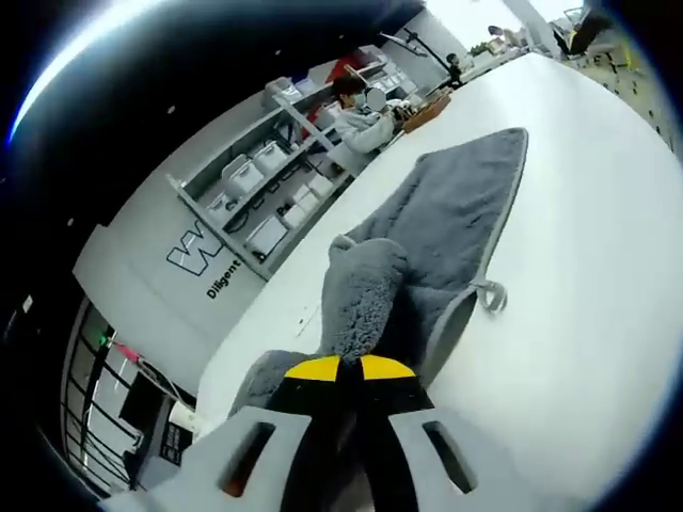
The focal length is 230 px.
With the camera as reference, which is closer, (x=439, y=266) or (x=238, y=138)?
(x=439, y=266)

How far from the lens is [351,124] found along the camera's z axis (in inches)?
52.56

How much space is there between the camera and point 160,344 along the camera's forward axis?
1701 millimetres

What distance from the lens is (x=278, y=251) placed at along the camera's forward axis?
207.8 cm

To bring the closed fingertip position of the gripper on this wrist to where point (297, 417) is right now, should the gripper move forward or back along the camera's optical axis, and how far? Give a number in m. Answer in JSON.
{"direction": "back", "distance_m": 0.064}

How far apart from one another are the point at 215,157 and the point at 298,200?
104.8 centimetres

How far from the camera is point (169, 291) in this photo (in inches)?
74.97

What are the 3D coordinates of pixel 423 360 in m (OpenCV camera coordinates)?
(0.061, 0.082, 0.158)

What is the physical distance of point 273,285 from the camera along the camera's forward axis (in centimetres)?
80.9

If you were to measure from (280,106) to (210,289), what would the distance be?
2.34 meters

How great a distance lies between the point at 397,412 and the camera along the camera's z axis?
0.06 m

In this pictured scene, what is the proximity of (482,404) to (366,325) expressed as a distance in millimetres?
99

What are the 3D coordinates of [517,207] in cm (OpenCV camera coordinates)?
(19.1, -5.4, 19.5)

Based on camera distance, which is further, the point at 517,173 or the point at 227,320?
the point at 227,320

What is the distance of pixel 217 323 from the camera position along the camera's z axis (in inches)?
84.88

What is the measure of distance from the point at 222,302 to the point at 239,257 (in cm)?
55.0

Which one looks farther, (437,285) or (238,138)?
(238,138)

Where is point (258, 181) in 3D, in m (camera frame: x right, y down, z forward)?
(-0.821, -0.703, 1.950)

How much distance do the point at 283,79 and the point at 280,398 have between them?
10.558ft

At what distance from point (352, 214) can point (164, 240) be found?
94.95 inches

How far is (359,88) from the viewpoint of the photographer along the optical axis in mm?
1243

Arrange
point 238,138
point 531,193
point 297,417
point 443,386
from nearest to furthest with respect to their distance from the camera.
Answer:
point 297,417 → point 443,386 → point 531,193 → point 238,138

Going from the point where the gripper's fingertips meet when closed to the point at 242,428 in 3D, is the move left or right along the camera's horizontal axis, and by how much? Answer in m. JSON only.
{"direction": "left", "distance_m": 0.031}

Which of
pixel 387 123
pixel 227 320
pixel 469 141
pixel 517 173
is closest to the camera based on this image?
pixel 517 173

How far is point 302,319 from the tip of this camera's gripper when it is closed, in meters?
0.30

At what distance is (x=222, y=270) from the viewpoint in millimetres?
2278

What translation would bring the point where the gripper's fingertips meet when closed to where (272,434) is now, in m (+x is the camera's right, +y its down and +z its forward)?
(-0.021, 0.006, -0.072)
